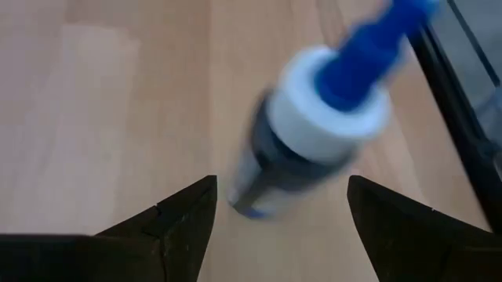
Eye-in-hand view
Q: Q: how far are the fingertips from the bottle?
[1] 0.06 metres
[2] 0.03 metres
A: [1]
